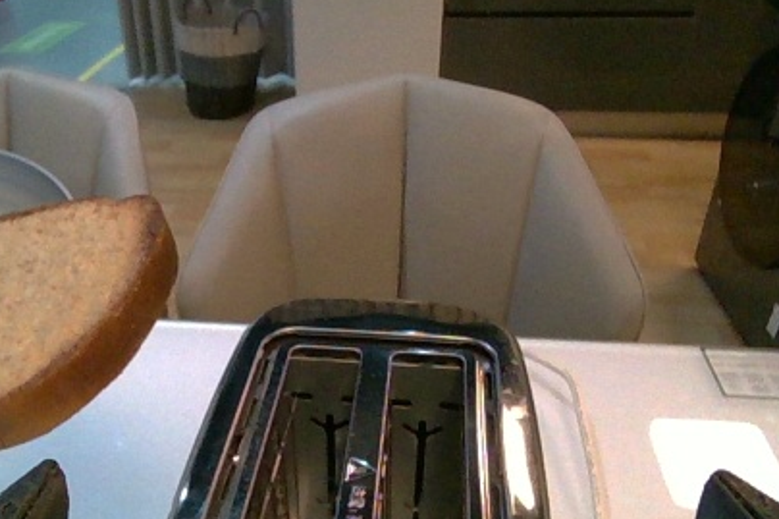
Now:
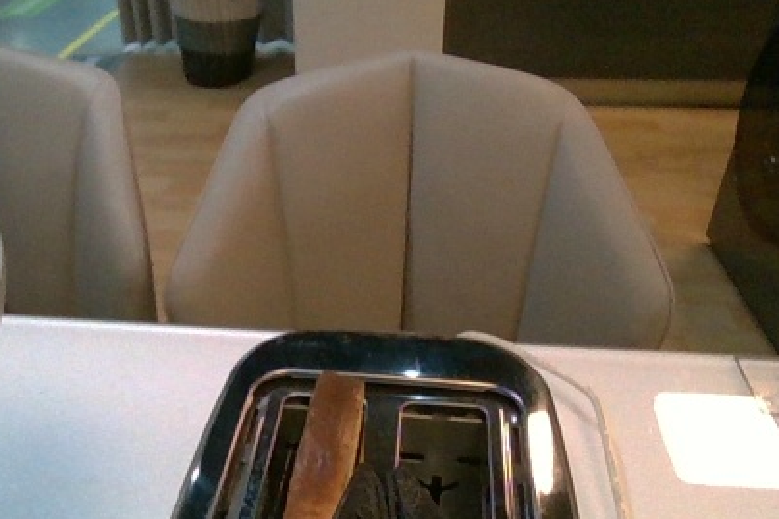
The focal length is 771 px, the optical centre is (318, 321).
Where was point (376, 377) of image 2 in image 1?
[370, 333]
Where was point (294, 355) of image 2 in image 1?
[299, 317]
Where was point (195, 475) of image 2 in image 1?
[215, 409]
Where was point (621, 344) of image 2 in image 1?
[600, 341]
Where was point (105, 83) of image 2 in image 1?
[122, 104]
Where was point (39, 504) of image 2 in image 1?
[65, 473]
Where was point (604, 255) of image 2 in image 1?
[583, 259]
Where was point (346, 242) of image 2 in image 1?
[344, 249]
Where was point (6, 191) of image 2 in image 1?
hidden
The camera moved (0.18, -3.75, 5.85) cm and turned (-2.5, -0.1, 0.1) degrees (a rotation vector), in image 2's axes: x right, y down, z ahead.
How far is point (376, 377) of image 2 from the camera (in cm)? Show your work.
Match in image 1: (370, 333)
Lens distortion: small
Corrected for the turn = (370, 333) rotated by (2.5, 0.1, -0.1) degrees = (371, 299)
Shift in y = 299 - 377 = -78 px
Pixels from centre = 299 - 321 = -22 px
Depth = (focal length * move down - pixels from centre * move ahead) / shift = (771 * (-3.75) - (-22) * 5.85) / (-78) = (-2891.25 - (-128.7)) / (-78) = -2762.55 / (-78) = 35.4 cm
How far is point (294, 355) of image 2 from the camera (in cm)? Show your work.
Match in image 1: (299, 317)
Lens distortion: small
Corrected for the turn = (299, 317) rotated by (2.5, 0.1, -0.1) degrees = (300, 283)
Shift in y = 283 - 355 = -72 px
Pixels from centre = 283 - 321 = -38 px
Depth = (focal length * move down - pixels from centre * move ahead) / shift = (771 * (-3.75) - (-38) * 5.85) / (-72) = (-2891.25 - (-222.3)) / (-72) = -2668.95 / (-72) = 37.1 cm
